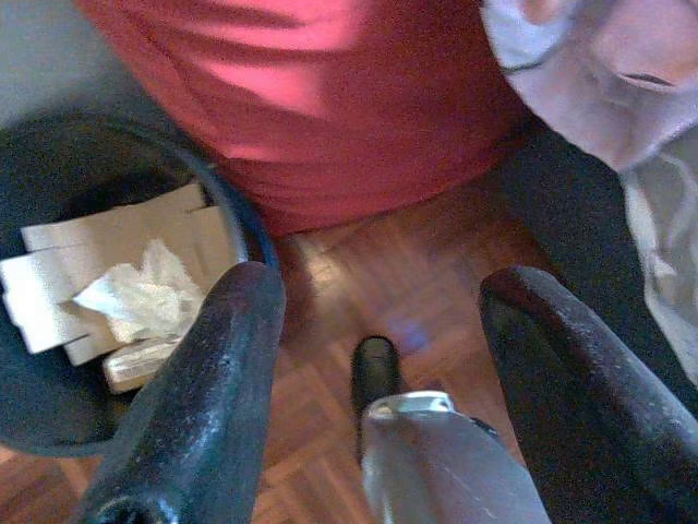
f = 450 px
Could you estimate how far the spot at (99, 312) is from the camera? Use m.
0.500 m

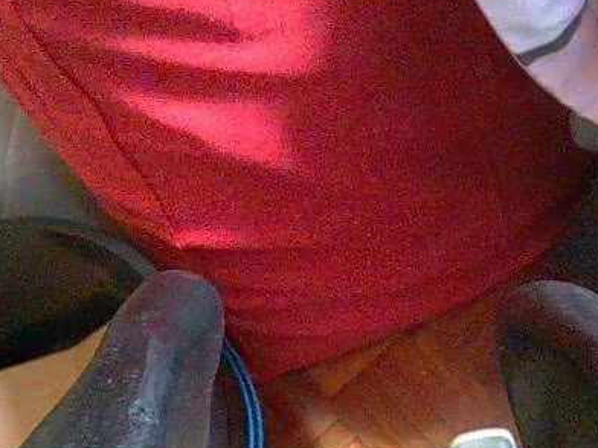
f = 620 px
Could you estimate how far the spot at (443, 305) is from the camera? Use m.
0.572 m

